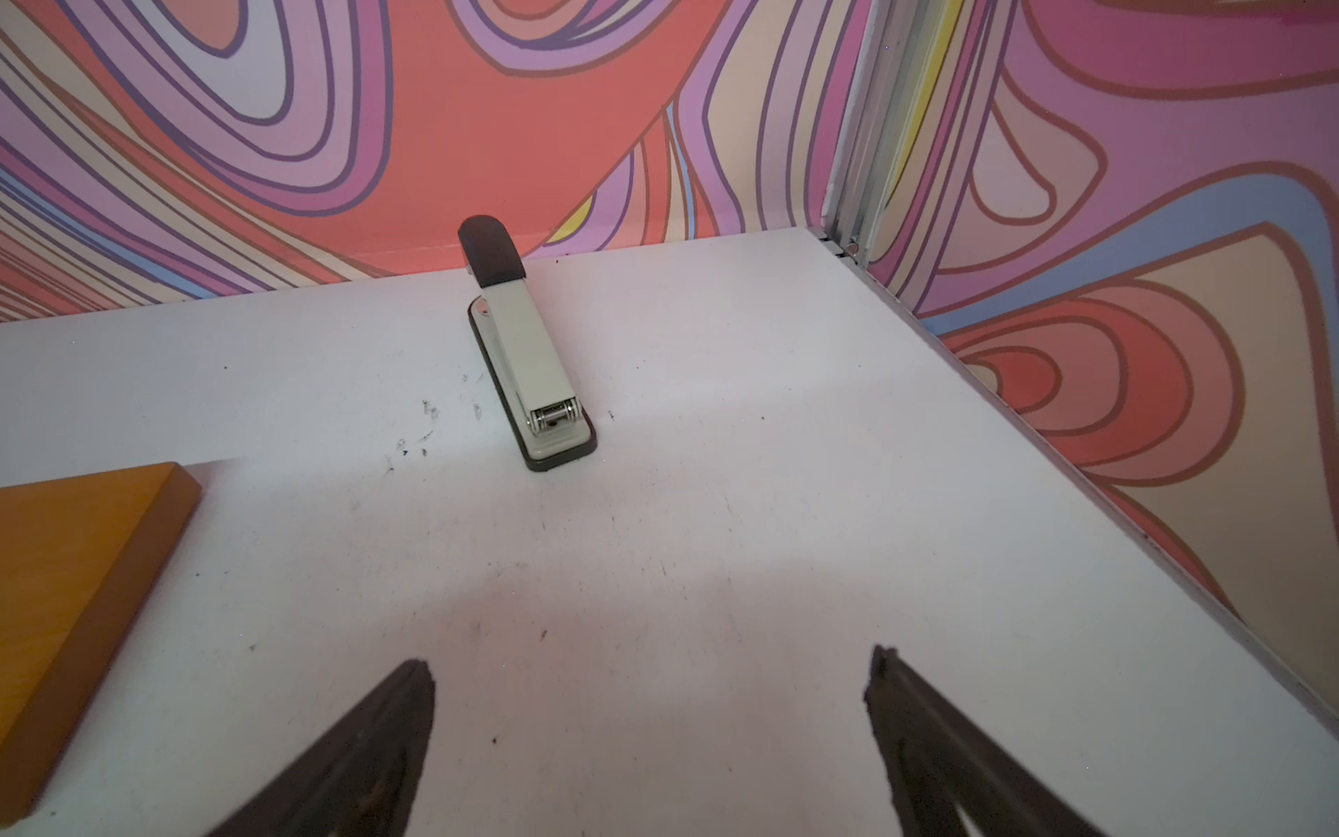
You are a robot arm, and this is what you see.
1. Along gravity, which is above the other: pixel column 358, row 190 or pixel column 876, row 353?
pixel column 358, row 190
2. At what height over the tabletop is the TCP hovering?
about 2.9 in
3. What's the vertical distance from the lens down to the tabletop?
about 6.9 in
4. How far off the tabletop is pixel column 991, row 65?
about 4.5 in
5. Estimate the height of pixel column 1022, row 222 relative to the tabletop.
about 1.9 in
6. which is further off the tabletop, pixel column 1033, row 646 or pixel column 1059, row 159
pixel column 1059, row 159
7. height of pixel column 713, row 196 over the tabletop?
about 0.7 in
